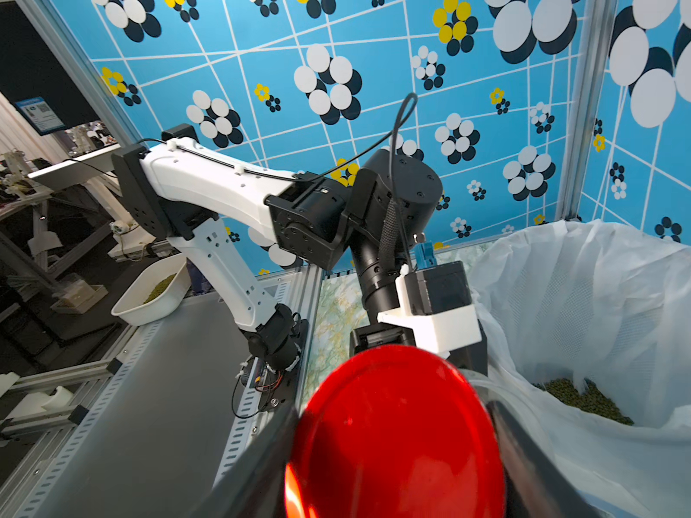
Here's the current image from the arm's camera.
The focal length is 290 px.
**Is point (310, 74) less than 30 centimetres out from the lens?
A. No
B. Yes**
A

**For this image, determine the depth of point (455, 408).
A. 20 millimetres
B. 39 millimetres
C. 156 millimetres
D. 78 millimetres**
D

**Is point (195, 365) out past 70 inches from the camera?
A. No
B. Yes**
A

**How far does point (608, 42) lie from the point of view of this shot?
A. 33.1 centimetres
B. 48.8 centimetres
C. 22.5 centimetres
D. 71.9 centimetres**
B

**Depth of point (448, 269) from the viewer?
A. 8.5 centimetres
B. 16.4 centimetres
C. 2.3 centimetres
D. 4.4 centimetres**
B

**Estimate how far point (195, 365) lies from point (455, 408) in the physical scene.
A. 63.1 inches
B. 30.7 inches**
B

